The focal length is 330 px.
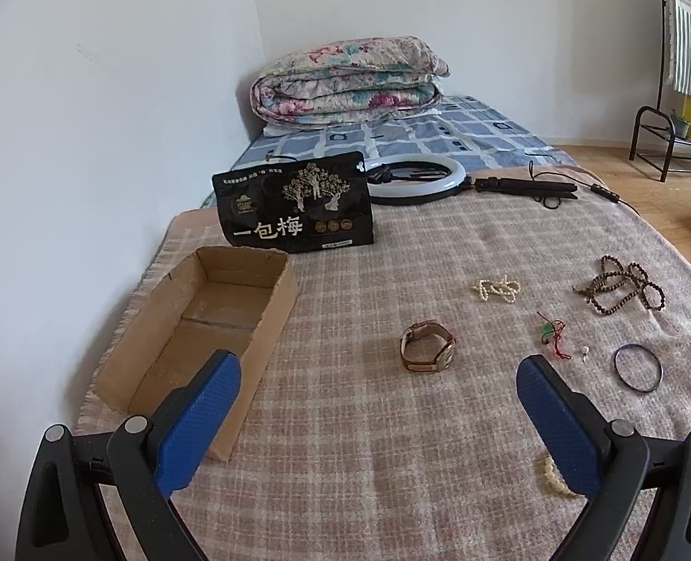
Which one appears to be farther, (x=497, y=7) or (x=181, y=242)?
(x=497, y=7)

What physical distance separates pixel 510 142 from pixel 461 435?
909 mm

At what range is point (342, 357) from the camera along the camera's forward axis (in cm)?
36.0

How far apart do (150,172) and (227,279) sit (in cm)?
33.6

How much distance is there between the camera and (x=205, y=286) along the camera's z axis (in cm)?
47.5

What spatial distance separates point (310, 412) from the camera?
0.313 m

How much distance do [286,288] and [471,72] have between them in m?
1.629

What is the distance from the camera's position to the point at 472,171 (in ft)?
2.321

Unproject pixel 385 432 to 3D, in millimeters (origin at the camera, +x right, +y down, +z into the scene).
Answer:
(34, 141, 285)

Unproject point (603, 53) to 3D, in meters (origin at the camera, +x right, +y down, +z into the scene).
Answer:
(1.503, -1.333, 1.177)

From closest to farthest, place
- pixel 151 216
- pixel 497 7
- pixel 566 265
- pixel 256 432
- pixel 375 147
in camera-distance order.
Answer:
pixel 256 432 < pixel 566 265 < pixel 151 216 < pixel 375 147 < pixel 497 7

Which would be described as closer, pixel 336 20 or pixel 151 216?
pixel 151 216

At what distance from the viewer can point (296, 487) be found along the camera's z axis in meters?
0.255

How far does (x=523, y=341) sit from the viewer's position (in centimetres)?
32.8

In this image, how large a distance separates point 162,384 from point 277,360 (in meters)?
0.151

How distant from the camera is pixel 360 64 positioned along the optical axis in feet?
3.242

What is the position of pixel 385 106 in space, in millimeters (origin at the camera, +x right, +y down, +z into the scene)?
(138, -645, 1117)

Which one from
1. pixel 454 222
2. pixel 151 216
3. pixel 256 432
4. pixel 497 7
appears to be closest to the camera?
pixel 256 432

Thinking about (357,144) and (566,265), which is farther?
(357,144)

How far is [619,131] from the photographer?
148.6 centimetres

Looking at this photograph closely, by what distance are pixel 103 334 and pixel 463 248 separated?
57.7 cm

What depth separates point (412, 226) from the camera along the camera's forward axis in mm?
535

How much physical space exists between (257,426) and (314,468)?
0.074 meters
